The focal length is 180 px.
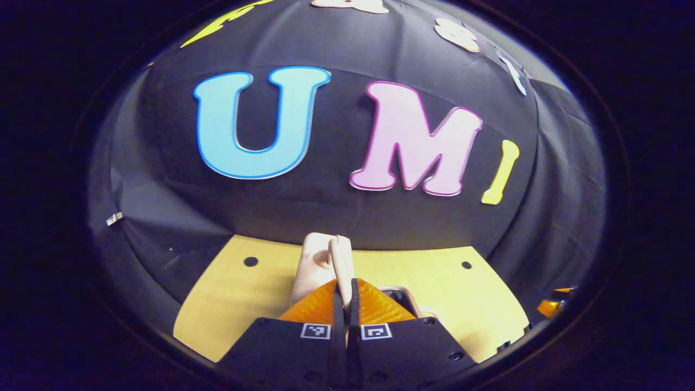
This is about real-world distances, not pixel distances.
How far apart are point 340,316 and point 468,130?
0.558 metres

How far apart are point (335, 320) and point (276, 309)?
0.455 m

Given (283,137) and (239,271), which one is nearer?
(283,137)

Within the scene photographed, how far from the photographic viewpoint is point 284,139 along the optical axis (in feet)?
1.245

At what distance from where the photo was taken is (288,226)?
56.6cm

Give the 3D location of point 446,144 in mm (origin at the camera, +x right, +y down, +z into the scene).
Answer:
(282, -172, 409)

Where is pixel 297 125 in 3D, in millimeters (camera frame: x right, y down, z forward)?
(-115, -196, 365)

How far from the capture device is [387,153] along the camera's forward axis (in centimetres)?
42.1

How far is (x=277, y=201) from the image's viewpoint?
502 millimetres

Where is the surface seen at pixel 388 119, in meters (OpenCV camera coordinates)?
(0.102, -0.216, 0.372)

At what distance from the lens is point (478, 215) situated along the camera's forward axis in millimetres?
559

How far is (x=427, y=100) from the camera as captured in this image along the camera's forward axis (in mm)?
335

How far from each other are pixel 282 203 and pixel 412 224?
44.1 centimetres

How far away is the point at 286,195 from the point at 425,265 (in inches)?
23.34

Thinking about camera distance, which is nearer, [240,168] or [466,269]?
[240,168]

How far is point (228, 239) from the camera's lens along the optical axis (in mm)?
580

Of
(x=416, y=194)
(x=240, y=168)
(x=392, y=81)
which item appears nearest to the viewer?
(x=392, y=81)

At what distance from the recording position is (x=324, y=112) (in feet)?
1.186

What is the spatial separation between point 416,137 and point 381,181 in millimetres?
163

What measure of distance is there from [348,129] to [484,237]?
0.824 meters

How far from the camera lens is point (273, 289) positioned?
0.448 metres

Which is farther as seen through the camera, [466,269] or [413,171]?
[466,269]

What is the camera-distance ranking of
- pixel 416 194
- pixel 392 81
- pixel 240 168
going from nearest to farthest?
pixel 392 81 → pixel 240 168 → pixel 416 194
